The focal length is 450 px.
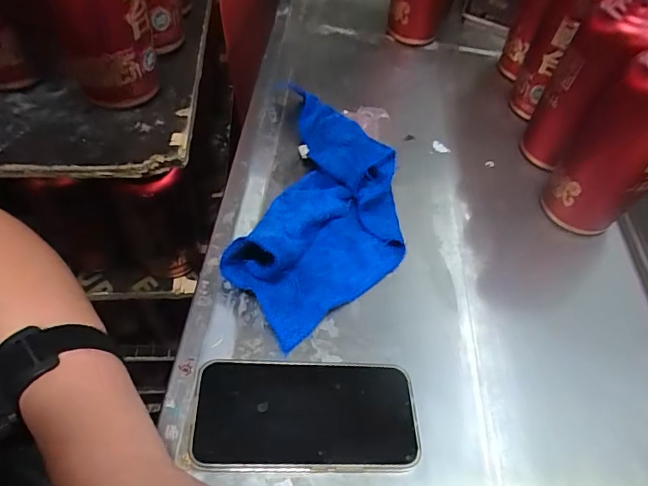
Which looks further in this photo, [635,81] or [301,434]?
[635,81]

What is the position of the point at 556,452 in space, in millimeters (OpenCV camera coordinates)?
(249, 224, 466)

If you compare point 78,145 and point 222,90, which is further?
point 222,90

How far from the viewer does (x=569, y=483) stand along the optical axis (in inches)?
17.97

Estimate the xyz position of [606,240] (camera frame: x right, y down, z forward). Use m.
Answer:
(0.293, -0.002, 0.469)

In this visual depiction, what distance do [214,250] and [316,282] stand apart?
0.094 metres

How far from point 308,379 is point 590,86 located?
399mm

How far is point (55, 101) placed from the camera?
43.7 cm

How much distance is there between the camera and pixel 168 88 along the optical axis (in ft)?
1.508

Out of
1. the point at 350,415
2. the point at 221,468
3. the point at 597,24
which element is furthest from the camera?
the point at 597,24

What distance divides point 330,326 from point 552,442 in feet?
0.981

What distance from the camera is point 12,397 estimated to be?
0.248 m

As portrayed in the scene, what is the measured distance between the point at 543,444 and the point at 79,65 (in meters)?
0.604

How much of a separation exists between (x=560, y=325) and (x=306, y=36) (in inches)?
19.74

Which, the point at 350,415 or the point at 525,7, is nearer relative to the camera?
the point at 350,415

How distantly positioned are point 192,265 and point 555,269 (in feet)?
1.379

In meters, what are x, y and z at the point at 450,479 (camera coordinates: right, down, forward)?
(0.090, 0.168, 0.308)

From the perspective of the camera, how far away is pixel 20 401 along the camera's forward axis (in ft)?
0.774

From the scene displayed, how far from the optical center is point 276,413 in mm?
305

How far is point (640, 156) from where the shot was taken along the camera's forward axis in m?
0.399

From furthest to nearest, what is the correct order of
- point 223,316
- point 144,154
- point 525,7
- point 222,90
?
point 222,90 → point 525,7 → point 144,154 → point 223,316

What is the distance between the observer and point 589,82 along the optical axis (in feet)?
1.503

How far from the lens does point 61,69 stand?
1.441 feet
